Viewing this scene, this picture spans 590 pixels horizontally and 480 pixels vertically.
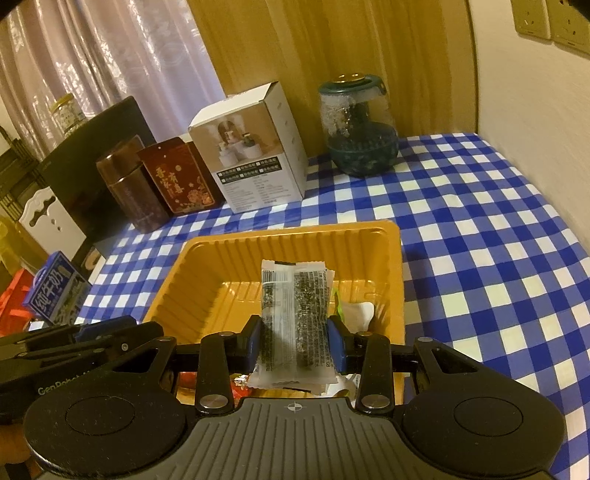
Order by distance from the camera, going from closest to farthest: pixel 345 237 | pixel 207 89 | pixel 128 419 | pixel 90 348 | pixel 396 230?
pixel 128 419, pixel 90 348, pixel 396 230, pixel 345 237, pixel 207 89

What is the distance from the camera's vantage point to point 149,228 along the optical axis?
0.53 meters

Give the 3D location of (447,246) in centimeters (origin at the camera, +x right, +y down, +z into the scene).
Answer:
(19.1, -1.2, 30.8)

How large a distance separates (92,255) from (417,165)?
156.2 centimetres

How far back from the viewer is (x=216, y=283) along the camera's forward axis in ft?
1.23

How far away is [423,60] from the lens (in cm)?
38.1

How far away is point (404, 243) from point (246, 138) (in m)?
0.27

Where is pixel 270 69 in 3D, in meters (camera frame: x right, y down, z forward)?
(-0.043, -0.336, 0.417)

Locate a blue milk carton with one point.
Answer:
[56,295]

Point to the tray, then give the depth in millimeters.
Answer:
(295,230), 308 millimeters

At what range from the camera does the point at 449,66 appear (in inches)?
14.96

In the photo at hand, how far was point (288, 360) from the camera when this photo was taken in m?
0.13

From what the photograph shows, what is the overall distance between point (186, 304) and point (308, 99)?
0.41 m

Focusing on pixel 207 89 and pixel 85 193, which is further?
pixel 207 89

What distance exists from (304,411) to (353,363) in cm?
4.2

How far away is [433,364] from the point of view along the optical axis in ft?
0.23

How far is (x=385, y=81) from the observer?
42.5 cm

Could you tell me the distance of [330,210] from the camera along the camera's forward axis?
1.367ft

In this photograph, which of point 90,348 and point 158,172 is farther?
point 158,172
